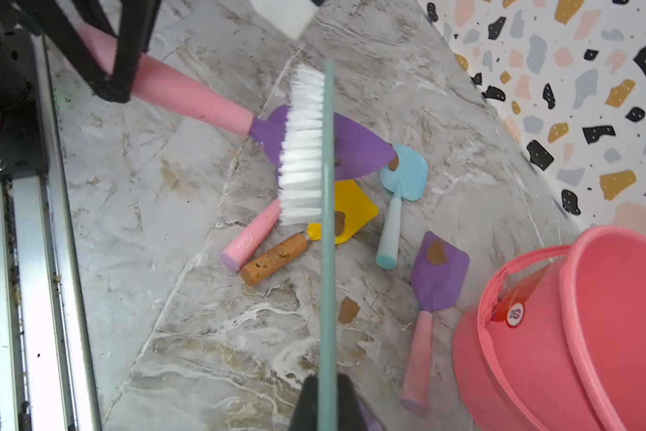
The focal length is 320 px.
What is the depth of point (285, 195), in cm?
11.4
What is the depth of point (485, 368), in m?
0.313
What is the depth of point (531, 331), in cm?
27.0
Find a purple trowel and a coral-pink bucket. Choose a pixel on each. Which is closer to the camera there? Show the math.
Purple trowel: at (441, 262), depth ≈ 42.0 cm
Coral-pink bucket: at (613, 375), depth ≈ 34.7 cm
Depths: 34.7 < 42.0
Answer: coral-pink bucket
